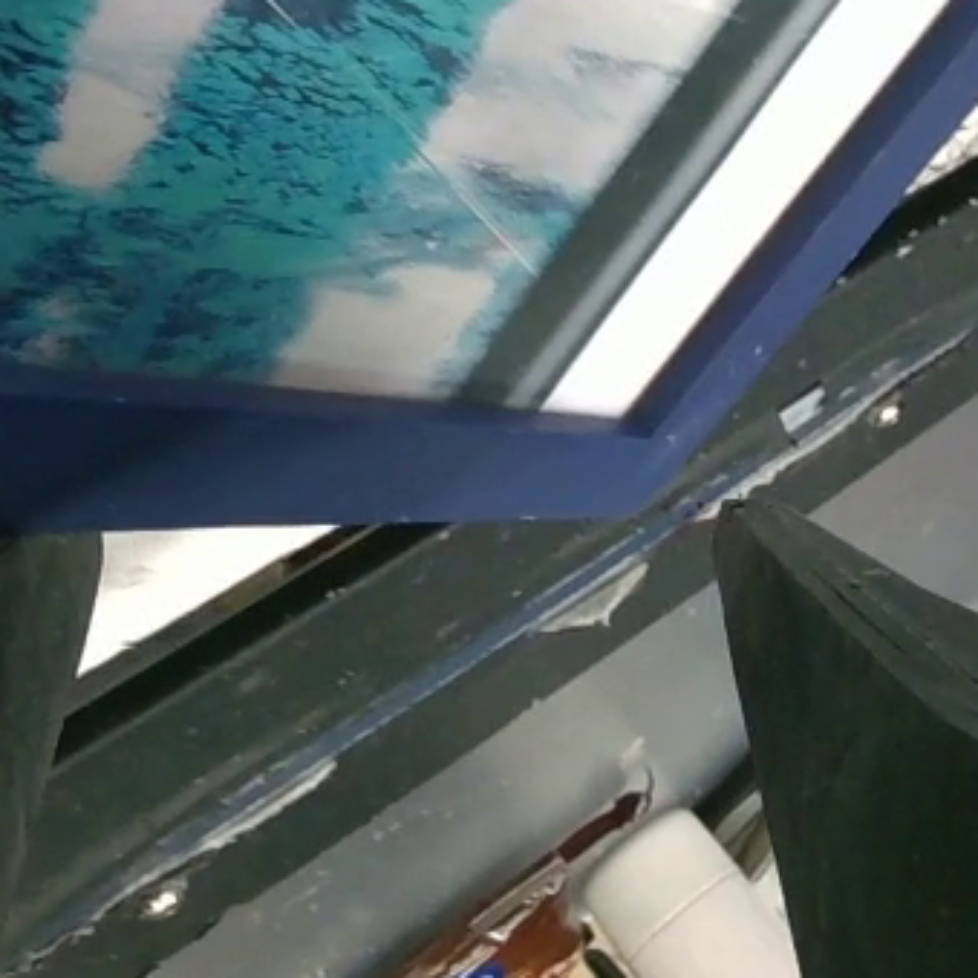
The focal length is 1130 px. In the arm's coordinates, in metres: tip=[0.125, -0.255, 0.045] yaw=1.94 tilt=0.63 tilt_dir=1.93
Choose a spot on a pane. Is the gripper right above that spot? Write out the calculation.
Pane: at (177, 27)
Where the gripper would land: (338, 435)
Error right in the picture ≈ -0.008 m
Error up in the picture ≈ 0.065 m
Picture right, in the arm's axes = (cos(yaw), sin(yaw)) = (cos(1.94), sin(1.94)) = (-0.361, 0.933)
Picture up, in the arm's axes = (-sin(yaw), cos(yaw)) = (-0.933, -0.361)
Move = error right × picture right + error up × picture up = -0.008 × (-0.361, 0.933) + 0.065 × (-0.933, -0.361) = (-0.058, -0.031) m
Goal = tip + move = (0.125, -0.255) + (-0.058, -0.031) = (0.067, -0.286) m
Length of the move = √((-0.058)² + (-0.031)²) = 0.066 m
Lined up (within 0.02 m)? 0.066 ≥ 0.02, so no
